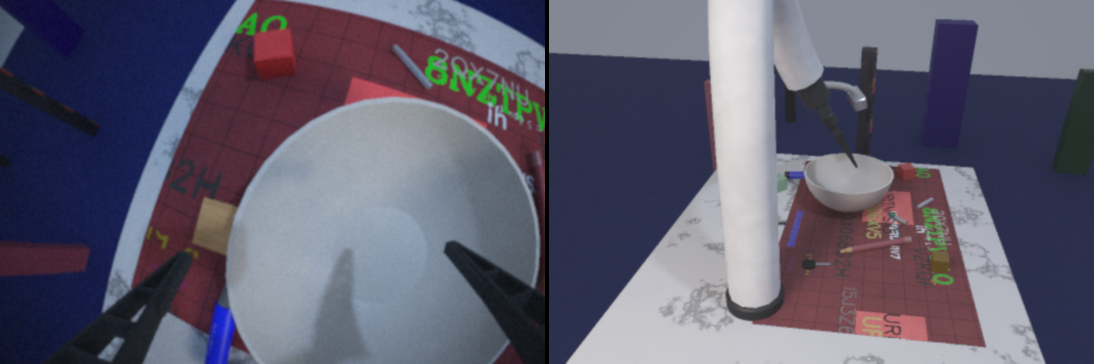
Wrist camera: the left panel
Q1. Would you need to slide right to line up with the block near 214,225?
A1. Nope

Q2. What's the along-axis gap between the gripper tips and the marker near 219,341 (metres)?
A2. 0.035 m

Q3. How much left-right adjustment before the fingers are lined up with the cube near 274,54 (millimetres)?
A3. Left 27 mm

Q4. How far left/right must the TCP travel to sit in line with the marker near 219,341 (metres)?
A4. Left 0.069 m

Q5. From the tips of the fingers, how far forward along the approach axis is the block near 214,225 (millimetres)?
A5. 63 mm

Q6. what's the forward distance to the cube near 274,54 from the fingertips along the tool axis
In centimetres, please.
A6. 13.1 cm

